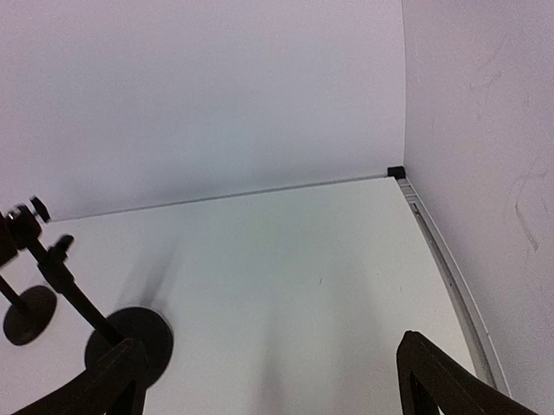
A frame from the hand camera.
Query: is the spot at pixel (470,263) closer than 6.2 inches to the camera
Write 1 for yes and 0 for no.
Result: 0
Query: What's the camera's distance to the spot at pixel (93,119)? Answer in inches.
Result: 17.9
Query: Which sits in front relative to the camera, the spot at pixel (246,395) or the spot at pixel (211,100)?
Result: spot at pixel (246,395)
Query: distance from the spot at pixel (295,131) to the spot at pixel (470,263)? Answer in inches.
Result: 12.6
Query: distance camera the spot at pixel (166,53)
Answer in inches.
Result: 15.4
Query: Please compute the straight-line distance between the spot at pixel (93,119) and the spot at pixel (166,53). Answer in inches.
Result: 7.4
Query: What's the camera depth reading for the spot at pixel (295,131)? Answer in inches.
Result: 18.3
